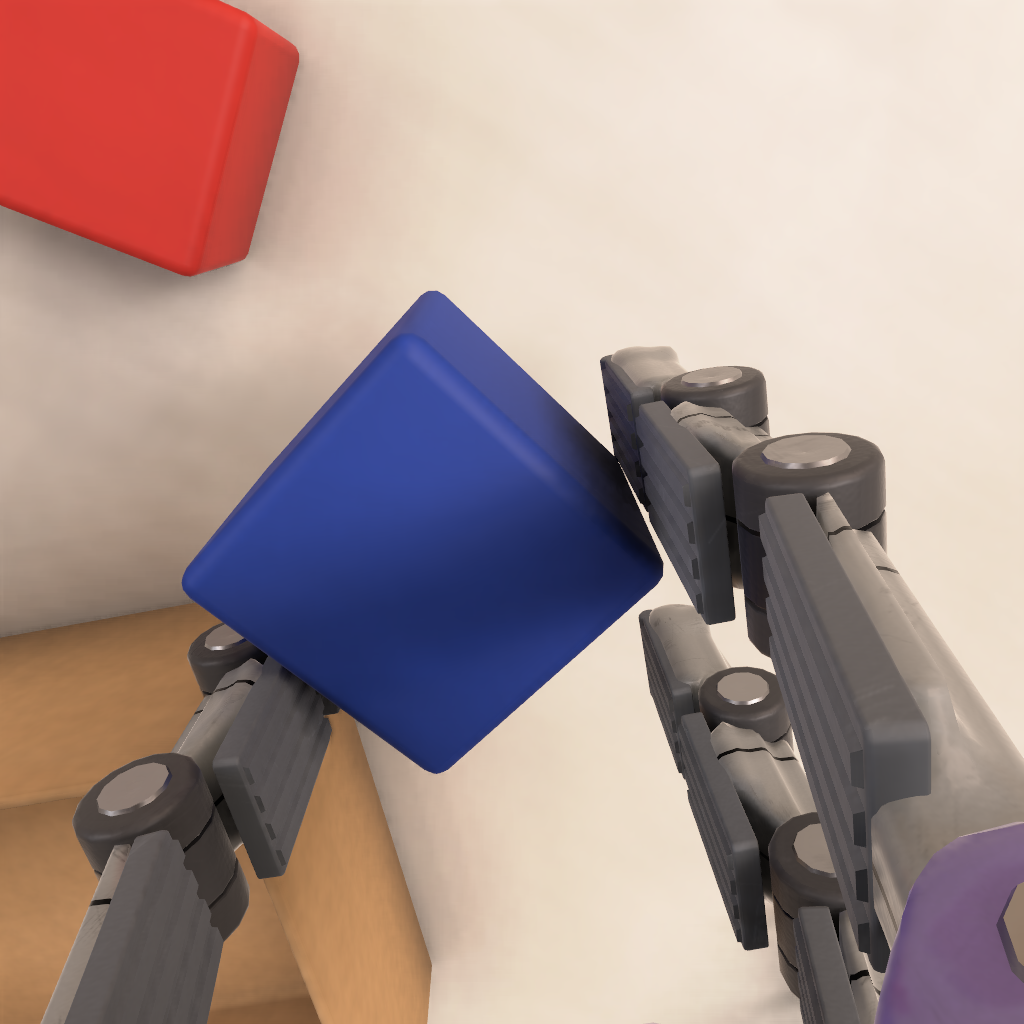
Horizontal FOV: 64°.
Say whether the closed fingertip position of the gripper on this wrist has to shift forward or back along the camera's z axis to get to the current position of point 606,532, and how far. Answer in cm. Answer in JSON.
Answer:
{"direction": "back", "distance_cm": 3.6}

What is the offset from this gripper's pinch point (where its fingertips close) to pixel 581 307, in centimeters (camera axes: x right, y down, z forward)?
(2.1, -6.9, 6.0)

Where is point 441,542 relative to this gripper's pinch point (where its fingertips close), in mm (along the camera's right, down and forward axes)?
(-6, -13, -36)

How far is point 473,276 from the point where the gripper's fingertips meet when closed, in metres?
0.095

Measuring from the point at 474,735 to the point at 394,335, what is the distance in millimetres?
60

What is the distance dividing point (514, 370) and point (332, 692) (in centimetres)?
6.1

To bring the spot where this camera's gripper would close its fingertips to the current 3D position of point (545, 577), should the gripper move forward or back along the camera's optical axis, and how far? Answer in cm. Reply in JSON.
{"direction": "back", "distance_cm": 3.4}

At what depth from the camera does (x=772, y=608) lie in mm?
80

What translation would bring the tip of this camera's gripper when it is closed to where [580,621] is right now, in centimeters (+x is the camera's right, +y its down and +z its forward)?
(1.4, -0.2, -3.1)

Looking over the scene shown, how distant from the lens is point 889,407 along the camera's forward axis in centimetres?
21.7

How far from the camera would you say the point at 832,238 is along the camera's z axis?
20.1cm

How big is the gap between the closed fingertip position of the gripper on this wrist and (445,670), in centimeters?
2.9

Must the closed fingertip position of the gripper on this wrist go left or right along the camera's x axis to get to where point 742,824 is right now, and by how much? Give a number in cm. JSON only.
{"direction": "right", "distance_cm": 3.5}

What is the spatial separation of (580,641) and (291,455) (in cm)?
4.8

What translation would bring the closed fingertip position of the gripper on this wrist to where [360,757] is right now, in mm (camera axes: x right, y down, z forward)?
(-42, 57, 101)

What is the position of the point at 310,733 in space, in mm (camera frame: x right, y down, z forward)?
(-31, 34, 125)

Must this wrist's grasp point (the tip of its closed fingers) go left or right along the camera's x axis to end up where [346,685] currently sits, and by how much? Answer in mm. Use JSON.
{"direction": "left", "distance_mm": 20}

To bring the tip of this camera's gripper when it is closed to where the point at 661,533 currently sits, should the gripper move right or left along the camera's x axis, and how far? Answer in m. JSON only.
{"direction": "right", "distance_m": 0.025}

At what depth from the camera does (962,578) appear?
0.237 metres

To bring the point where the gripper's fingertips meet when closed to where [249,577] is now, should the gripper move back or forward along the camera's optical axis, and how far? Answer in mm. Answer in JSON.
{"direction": "back", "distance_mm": 34}
